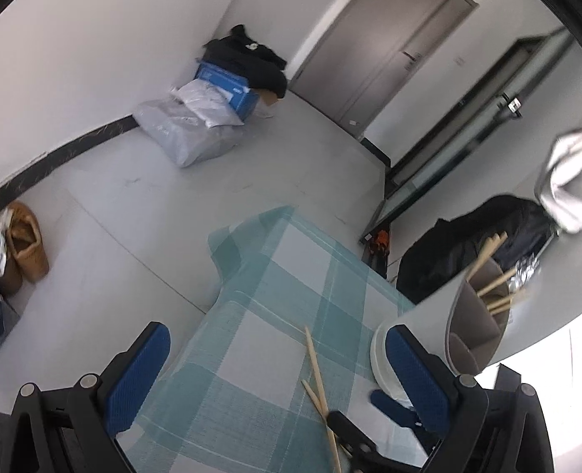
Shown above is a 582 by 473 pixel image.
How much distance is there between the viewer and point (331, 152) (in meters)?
1.727

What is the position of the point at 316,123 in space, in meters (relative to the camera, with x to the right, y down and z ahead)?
(0.216, -0.920, 1.946)

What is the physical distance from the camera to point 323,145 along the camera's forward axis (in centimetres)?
172.2

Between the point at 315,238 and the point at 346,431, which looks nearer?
the point at 346,431

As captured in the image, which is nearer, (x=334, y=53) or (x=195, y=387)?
(x=195, y=387)

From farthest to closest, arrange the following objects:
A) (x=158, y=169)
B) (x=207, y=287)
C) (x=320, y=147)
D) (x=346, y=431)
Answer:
(x=320, y=147) > (x=158, y=169) > (x=207, y=287) > (x=346, y=431)

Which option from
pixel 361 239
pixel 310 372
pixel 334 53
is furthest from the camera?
pixel 334 53

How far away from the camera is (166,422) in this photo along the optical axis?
0.428ft

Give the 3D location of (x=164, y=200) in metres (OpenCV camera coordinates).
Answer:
(-0.400, -0.121, 0.746)

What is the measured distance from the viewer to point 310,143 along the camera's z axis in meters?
1.613

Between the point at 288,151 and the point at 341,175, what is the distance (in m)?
0.392

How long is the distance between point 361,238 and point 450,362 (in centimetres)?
103.0

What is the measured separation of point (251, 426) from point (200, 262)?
1.925ft

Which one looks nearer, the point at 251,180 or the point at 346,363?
the point at 346,363

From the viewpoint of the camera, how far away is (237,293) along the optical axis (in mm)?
233

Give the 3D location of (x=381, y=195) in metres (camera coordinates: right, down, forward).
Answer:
(0.657, -0.304, 1.765)

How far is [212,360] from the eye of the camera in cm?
18.1

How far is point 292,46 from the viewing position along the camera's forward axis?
1.703 metres

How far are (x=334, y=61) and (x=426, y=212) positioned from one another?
1.708m

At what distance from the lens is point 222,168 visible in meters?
0.988

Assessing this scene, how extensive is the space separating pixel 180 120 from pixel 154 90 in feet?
0.663

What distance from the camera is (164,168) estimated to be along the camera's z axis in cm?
81.7

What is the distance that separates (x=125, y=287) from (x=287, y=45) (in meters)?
2.009
